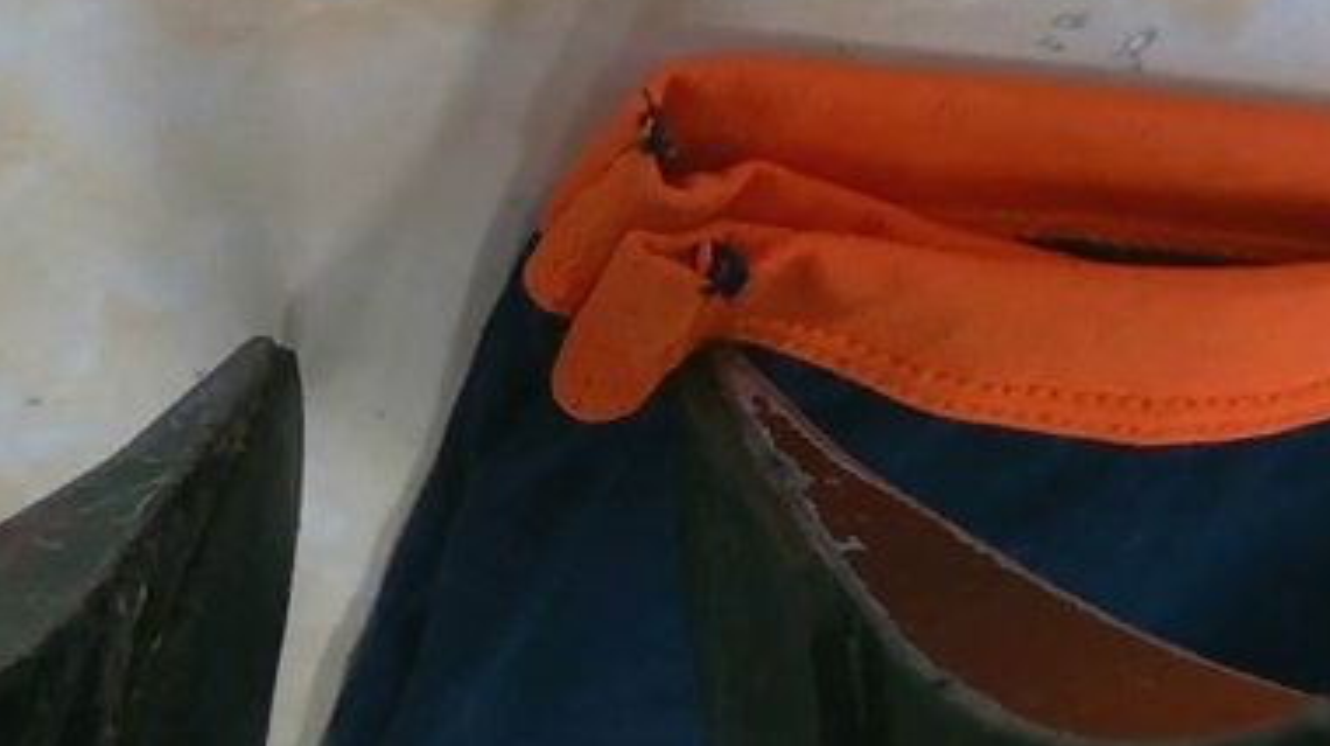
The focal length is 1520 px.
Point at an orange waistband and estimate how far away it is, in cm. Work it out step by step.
Location: (806, 204)
Edges: (1264, 431), (1278, 106)
Apparent size = sqrt((1278 - 1264)^2 + (431 - 106)^2) = 325 px
True size: about 2.9 cm
Distance = focal length * true size / apparent size = 1520 * 2.9 / 325 = 13.6 cm
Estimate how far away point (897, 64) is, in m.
0.133
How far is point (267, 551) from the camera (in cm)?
12.0
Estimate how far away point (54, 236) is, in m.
0.145
